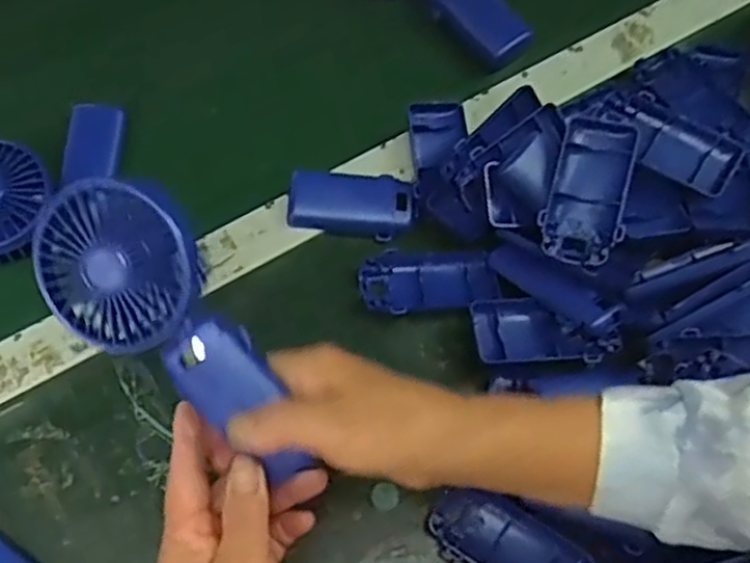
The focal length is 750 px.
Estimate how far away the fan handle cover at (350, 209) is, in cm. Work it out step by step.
Edges: (287, 202), (415, 212)
Real size: about 9.4 cm
Size in pixels = sqrt((415 - 287)^2 + (212 - 202)^2) = 128 px
Depth = focal length * real size / size in pixels = 750 * 9.4 / 128 = 55.1 cm
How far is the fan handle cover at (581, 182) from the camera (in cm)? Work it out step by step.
Edges: (600, 119), (574, 265)
Real size: about 9.7 cm
Size in pixels = sqrt((600 - 574)^2 + (265 - 119)^2) = 148 px
Depth = focal length * real size / size in pixels = 750 * 9.7 / 148 = 49.2 cm
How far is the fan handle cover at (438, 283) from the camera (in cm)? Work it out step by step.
Edges: (357, 282), (499, 282)
Real size: about 10.0 cm
Size in pixels = 499 - 357 = 142 px
Depth = focal length * real size / size in pixels = 750 * 10.0 / 142 = 52.8 cm
